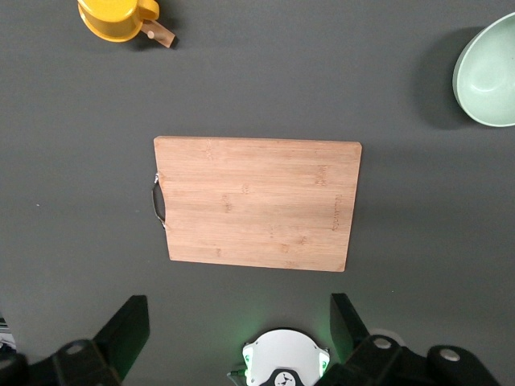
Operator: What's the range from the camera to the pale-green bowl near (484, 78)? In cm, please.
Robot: 42.5 centimeters
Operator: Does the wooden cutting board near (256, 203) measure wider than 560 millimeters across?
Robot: no
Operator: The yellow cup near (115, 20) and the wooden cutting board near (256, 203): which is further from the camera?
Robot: the wooden cutting board
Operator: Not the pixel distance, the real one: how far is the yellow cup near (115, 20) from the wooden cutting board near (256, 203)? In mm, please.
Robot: 320 millimeters
